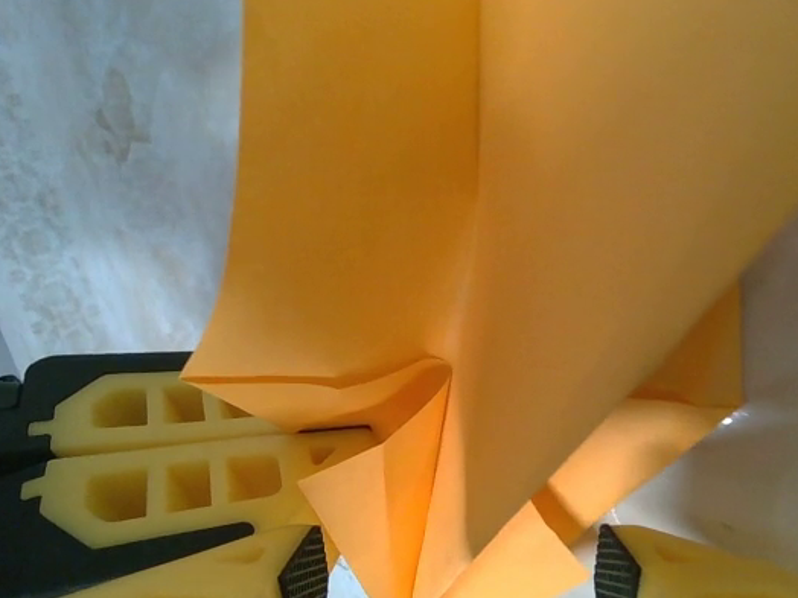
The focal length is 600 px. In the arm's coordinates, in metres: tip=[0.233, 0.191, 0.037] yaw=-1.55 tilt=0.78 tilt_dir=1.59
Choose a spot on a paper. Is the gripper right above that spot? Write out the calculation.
Paper: at (521, 165)
Where the gripper would land: (513, 513)
Gap right in the picture ~ -0.010 m
Gap up in the picture ~ 0.055 m
Picture right, in the arm's axes = (cos(yaw), sin(yaw)) = (cos(-1.55), sin(-1.55)) = (0.021, -1.000)
Picture up, in the arm's axes = (-sin(yaw), cos(yaw)) = (1.000, 0.021)
Move = gap right * picture right + gap up * picture up = -0.010 * (0.021, -1.000) + 0.055 * (1.000, 0.021) = (0.055, 0.011) m
Goal = tip + move = (0.233, 0.191) + (0.055, 0.011) = (0.288, 0.202) m
Distance to move = sqrt(0.055**2 + 0.011**2) = 0.056 m
Lined up (within 0.02 m)? 0.056 >= 0.02, so no
